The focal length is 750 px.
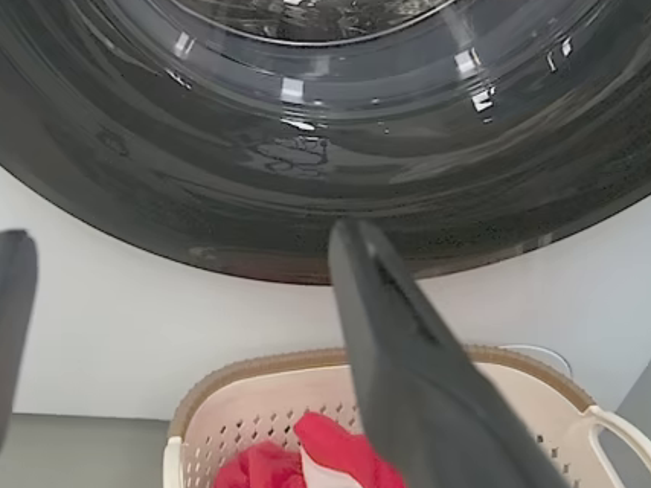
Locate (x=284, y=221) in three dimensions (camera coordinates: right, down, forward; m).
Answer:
(-0.023, -0.012, 0.411)

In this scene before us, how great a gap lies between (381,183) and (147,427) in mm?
310

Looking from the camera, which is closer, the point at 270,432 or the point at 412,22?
the point at 412,22

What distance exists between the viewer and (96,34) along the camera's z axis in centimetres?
34.2

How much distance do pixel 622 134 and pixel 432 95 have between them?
0.094 meters

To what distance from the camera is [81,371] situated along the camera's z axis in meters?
0.535

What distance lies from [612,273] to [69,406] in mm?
391

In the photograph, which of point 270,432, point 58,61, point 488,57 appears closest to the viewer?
point 58,61

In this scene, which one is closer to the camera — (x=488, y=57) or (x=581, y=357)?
(x=488, y=57)

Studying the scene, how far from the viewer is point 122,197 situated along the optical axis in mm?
382

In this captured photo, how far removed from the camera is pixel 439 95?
40.6cm

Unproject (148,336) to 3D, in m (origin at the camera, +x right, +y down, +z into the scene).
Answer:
(-0.121, 0.063, 0.515)

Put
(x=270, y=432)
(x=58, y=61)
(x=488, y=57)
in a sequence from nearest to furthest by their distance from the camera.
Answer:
(x=58, y=61) → (x=488, y=57) → (x=270, y=432)

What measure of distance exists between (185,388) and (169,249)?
0.177 m

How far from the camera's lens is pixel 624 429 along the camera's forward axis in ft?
1.667

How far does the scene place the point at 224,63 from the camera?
392mm

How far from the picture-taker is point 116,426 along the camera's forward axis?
598 mm

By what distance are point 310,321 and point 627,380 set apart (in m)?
0.252

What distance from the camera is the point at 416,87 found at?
41.2cm

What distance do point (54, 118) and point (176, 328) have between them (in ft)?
0.683

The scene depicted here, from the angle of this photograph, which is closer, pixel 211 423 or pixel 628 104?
pixel 628 104

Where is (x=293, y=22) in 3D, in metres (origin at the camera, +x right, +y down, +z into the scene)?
(-0.016, -0.118, 0.392)

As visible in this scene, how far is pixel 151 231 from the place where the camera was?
0.402 meters
